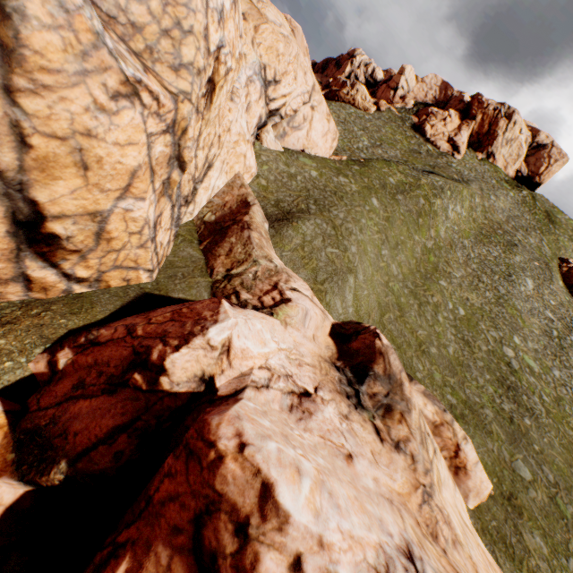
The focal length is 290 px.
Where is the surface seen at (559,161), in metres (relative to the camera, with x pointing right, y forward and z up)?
(60.90, 64.00, 27.90)

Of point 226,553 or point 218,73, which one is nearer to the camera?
point 226,553

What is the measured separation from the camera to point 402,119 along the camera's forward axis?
63.5 metres

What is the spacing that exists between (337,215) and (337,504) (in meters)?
21.0

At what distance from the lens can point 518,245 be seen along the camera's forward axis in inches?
1849

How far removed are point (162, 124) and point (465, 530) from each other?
2021 cm

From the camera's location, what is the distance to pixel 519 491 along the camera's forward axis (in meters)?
17.5

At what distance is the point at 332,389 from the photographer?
13.2 metres

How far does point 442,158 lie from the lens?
59219 millimetres

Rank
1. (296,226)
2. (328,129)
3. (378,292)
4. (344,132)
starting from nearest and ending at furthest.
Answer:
(296,226), (378,292), (328,129), (344,132)

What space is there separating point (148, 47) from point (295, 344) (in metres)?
12.9

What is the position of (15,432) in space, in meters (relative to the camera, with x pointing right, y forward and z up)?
(-8.02, 8.48, -4.33)

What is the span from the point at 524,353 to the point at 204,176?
114 feet

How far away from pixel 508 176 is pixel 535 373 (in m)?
54.2

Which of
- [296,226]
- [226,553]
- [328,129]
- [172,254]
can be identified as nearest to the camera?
[226,553]

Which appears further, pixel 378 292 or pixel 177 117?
pixel 378 292

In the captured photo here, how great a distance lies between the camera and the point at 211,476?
6059 millimetres

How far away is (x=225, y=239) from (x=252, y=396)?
1043 centimetres

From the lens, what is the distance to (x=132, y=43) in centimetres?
938

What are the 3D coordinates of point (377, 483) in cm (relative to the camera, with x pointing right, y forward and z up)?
(310, 978, -671)

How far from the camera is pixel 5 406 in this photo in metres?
9.11

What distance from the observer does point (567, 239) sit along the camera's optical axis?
5850cm
